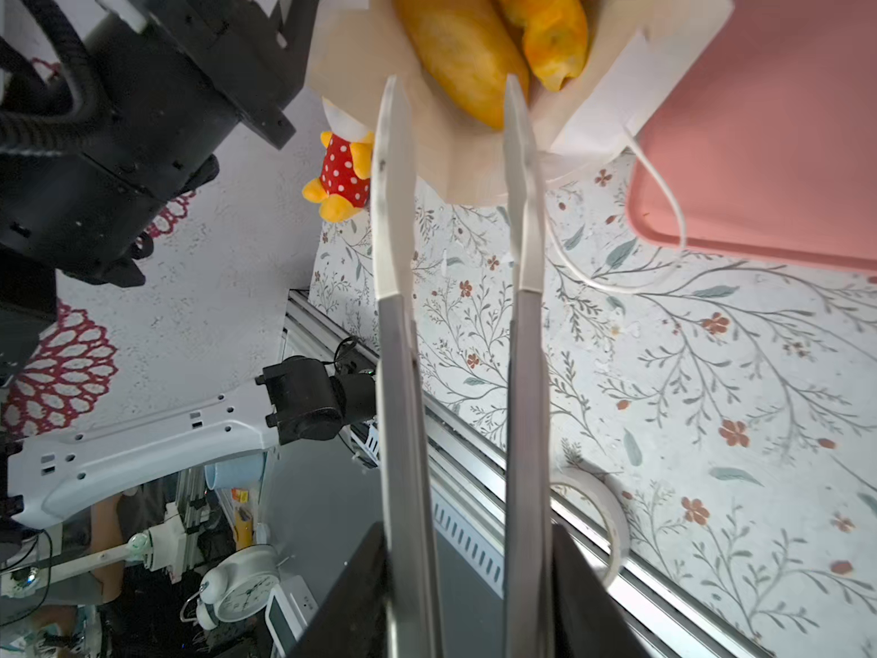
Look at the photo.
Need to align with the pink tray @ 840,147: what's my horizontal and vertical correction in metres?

right 0.231m, then up 0.077m

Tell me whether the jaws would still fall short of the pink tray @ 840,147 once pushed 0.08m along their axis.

yes

